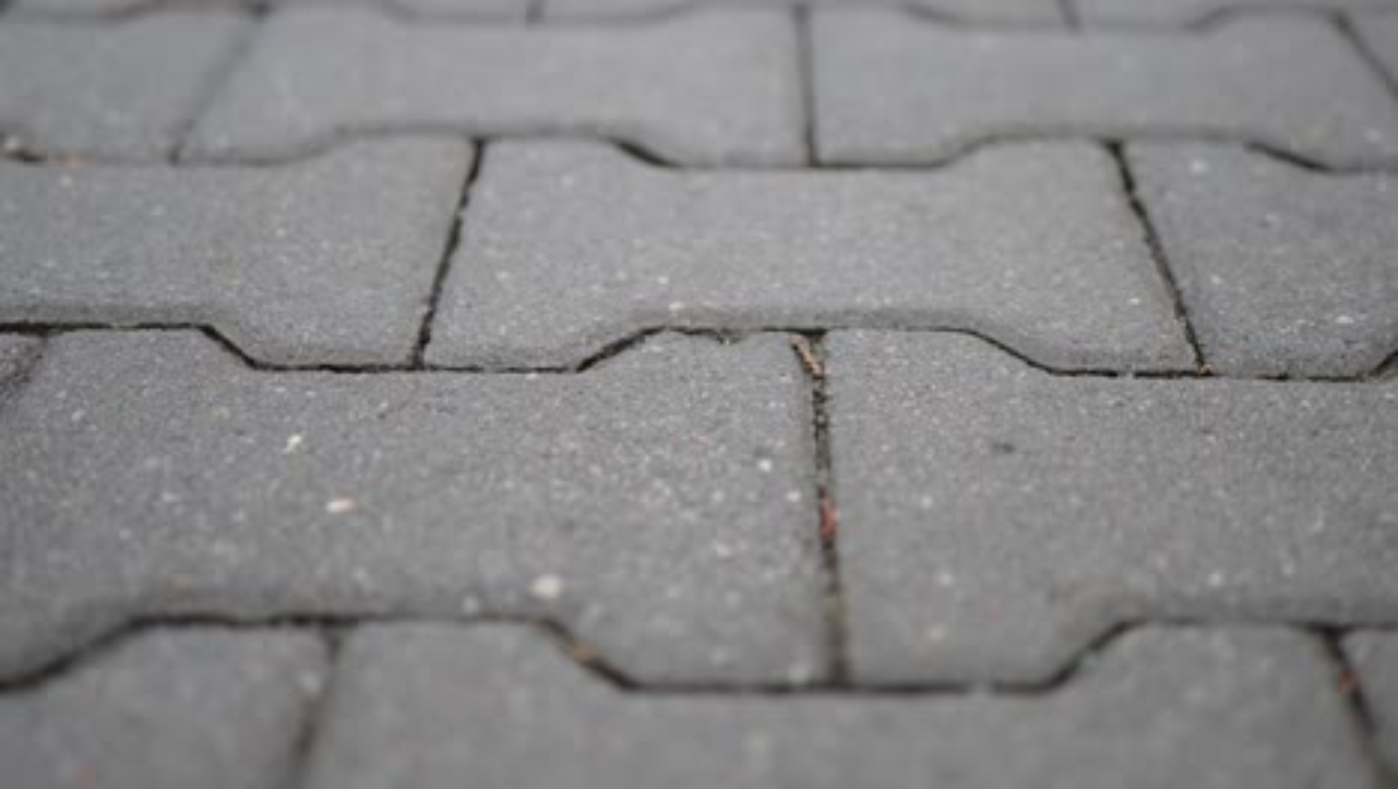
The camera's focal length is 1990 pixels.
What's the real length of the gray paving stone @ (805,258), longest dimension? Tell me briefly. around 0.198 m
Distance of the gray paving stone @ (805,258) from the lens? Tell me briefly. Maybe 0.566 m.
